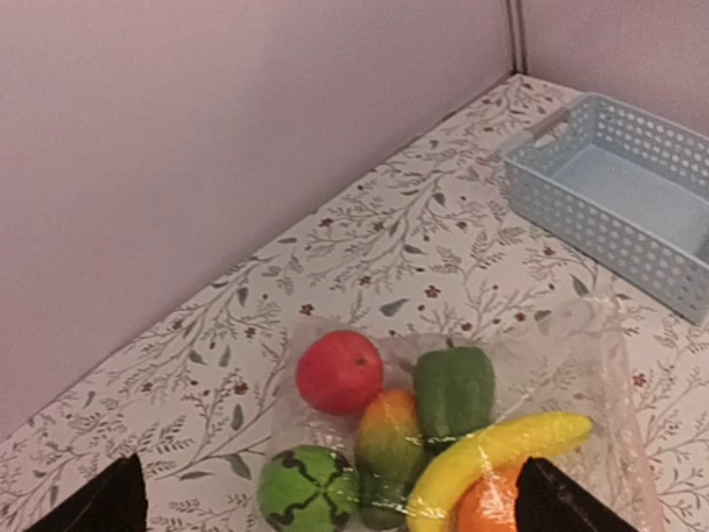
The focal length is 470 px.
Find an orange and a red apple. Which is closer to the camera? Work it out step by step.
Orange: pixel (487, 508), depth ≈ 26.3 cm
Red apple: pixel (341, 367), depth ≈ 37.1 cm
Compare the depths: 26.3 < 37.1
Closer to the camera: orange
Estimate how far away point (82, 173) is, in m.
0.451
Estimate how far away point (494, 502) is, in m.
0.264
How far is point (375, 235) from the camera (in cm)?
56.9
